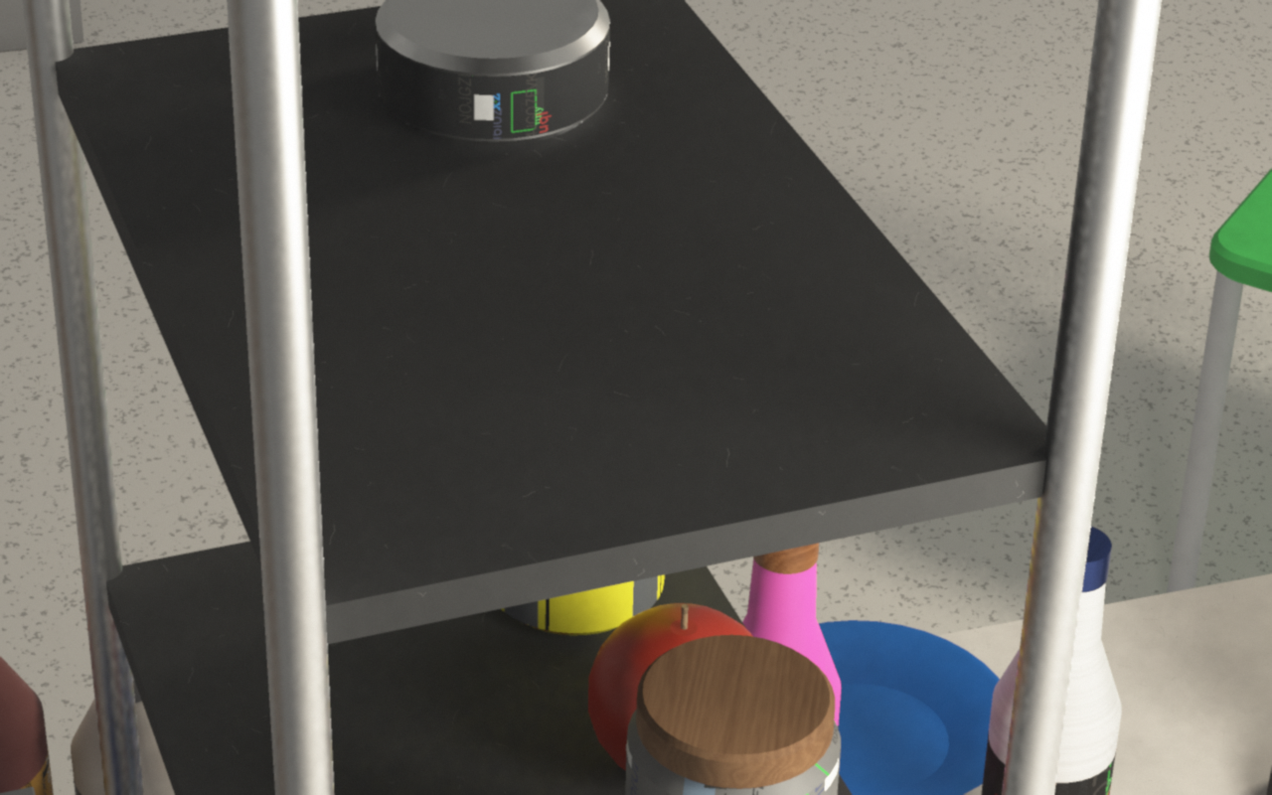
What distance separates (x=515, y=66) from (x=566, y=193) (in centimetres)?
5.0

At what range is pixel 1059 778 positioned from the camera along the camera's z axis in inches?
53.12

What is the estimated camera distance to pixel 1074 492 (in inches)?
34.99

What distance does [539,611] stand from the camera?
1193 millimetres

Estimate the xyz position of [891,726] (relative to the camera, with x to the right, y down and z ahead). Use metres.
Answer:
(0.136, 0.175, 1.553)

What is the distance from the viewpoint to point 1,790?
1308 millimetres

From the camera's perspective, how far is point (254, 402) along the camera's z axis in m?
0.77

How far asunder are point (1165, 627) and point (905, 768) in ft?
0.66

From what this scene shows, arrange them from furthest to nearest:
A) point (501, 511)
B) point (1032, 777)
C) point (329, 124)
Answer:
point (329, 124), point (1032, 777), point (501, 511)

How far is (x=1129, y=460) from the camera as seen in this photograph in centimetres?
336.7

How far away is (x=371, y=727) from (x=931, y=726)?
0.48 meters

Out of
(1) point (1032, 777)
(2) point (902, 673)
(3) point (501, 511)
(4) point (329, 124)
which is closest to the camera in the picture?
(3) point (501, 511)

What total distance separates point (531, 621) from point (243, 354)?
11.86 inches

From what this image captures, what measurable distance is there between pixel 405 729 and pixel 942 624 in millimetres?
2000

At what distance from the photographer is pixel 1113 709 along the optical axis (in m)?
1.35

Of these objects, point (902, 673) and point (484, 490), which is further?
point (902, 673)

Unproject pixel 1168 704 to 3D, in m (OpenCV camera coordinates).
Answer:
(0.288, 0.166, 1.580)

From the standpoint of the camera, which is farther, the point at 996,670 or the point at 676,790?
the point at 996,670

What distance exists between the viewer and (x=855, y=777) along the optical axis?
1.52 meters

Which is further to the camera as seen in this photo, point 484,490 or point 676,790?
point 676,790

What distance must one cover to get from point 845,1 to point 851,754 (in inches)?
115.38

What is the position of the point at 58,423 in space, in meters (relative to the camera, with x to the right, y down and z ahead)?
(-0.670, 0.031, 3.381)

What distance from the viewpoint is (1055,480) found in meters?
0.89
